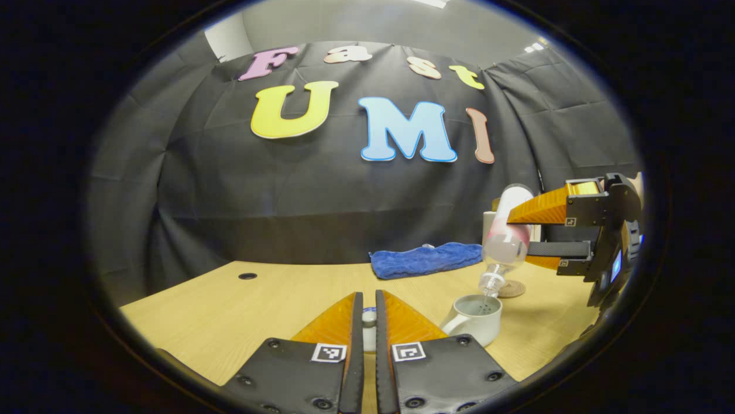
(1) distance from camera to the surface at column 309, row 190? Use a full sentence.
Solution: The surface at column 309, row 190 appears at a camera distance of 24 inches.
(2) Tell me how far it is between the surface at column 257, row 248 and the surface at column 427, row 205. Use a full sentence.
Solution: The direct distance between the surface at column 257, row 248 and the surface at column 427, row 205 works out to 25 inches.
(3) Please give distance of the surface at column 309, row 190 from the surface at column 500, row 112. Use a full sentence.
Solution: Measured in 3D, the distance from the surface at column 309, row 190 to the surface at column 500, row 112 is 44 inches.
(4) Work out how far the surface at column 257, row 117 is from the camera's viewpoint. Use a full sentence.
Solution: The range from the camera to the surface at column 257, row 117 is 22 inches.
